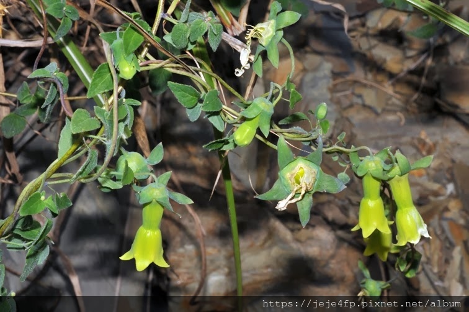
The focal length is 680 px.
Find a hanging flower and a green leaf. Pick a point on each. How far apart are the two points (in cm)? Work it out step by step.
Hanging flower: pixel (371, 200), depth: about 23.7 cm
Green leaf: pixel (35, 258), depth: about 21.9 cm
Difference in the image plane: about 11.3 cm
Depth difference = 23.7 - 21.9 = 1.8 cm
Total distance = sqrt(difference in the image plane^2 + depth difference^2) = sqrt(11.3^2 + 1.8^2) = 11.4 cm
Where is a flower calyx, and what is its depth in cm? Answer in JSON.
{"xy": [300, 180], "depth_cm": 21.3}
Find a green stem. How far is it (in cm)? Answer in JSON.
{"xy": [231, 213], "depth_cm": 28.4}
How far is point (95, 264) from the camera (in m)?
0.37
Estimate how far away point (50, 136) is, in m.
0.35
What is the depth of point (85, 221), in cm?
36.4
